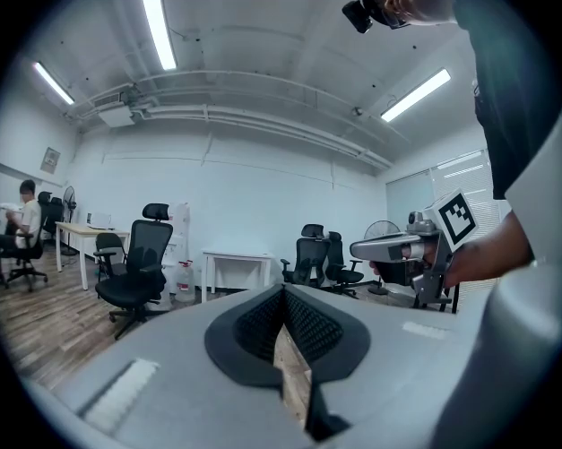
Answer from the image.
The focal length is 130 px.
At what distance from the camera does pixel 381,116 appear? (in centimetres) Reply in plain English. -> Pixel 381,116 appears at a camera distance of 135 cm.
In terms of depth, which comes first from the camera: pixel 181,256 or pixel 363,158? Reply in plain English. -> Of pixel 181,256 and pixel 363,158, the camera is closer to pixel 181,256.
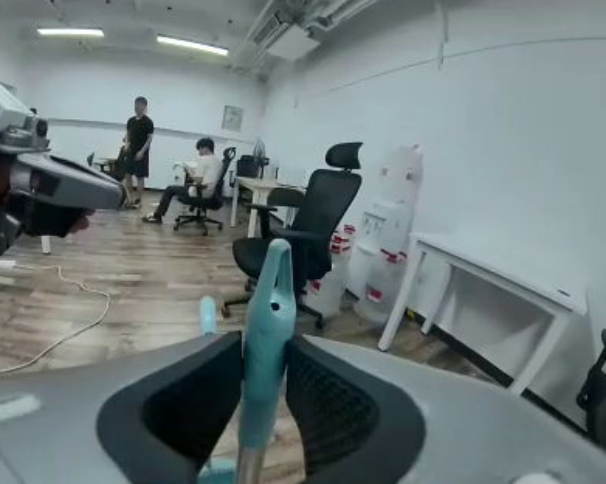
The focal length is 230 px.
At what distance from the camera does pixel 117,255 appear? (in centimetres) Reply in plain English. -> Pixel 117,255 appears at a camera distance of 168 cm.
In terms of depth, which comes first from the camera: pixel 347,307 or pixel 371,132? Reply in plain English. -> Of pixel 347,307 and pixel 371,132, the camera is closer to pixel 347,307.
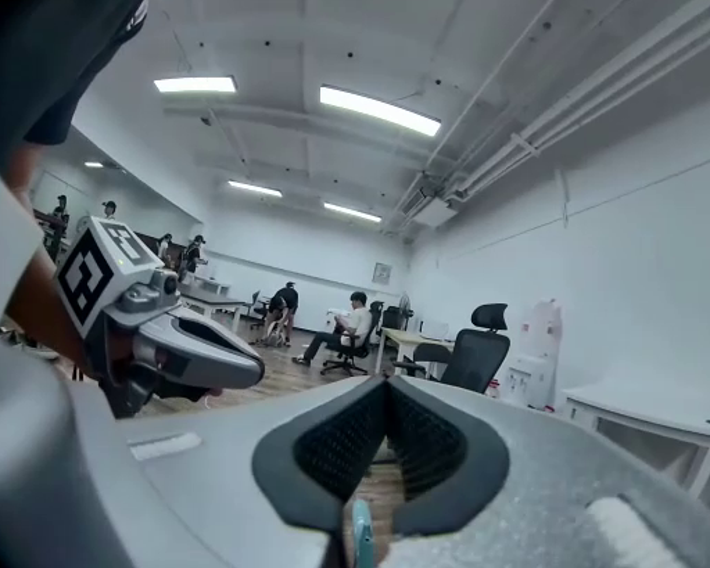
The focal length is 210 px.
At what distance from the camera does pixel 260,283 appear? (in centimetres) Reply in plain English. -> Pixel 260,283 appears at a camera distance of 503 cm.
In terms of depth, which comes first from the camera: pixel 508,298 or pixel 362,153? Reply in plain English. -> Of pixel 508,298 and pixel 362,153, the camera is closer to pixel 508,298.
